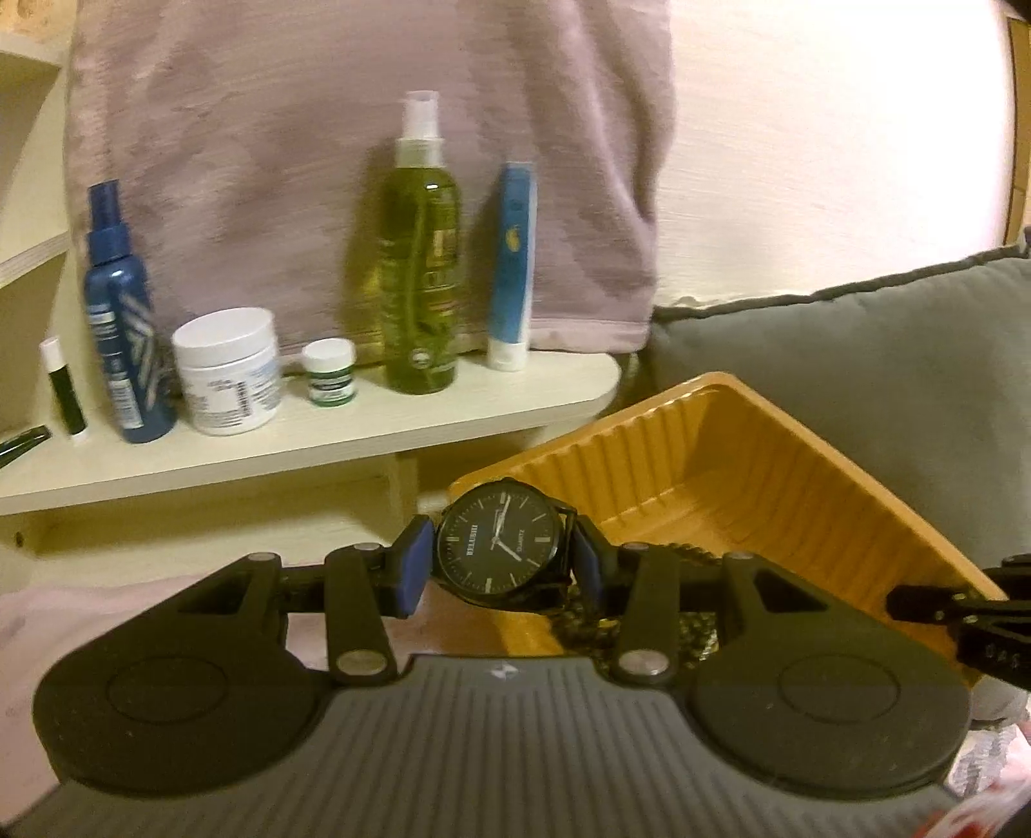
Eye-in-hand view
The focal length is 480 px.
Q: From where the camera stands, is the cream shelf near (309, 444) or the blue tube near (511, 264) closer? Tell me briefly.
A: That's the cream shelf.
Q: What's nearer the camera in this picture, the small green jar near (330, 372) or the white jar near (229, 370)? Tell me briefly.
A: The white jar, by the look of it.
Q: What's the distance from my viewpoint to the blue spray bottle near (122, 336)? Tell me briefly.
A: Somewhere near 0.196 m.
